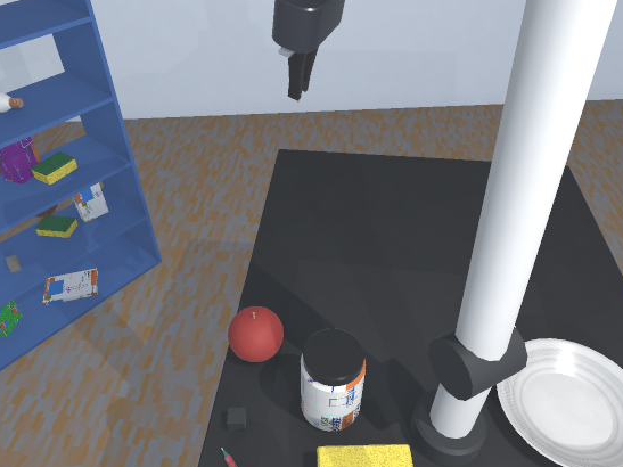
(1) Find the distance between the jar at column 332, row 378 and the camera. No need to be exact.
Solution: 20 in
(2) Compute the depth of the plate at column 580, row 409 in camera coordinates. No need to be exact.
Solution: 24 in
(3) Range to the spot at pixel column 231, row 216? No need to be exact.
Solution: 85 in
(4) How much extra depth does the spot at pixel column 519, row 387 have over the spot at pixel column 554, row 34? No need to be exact.
Solution: 13 in
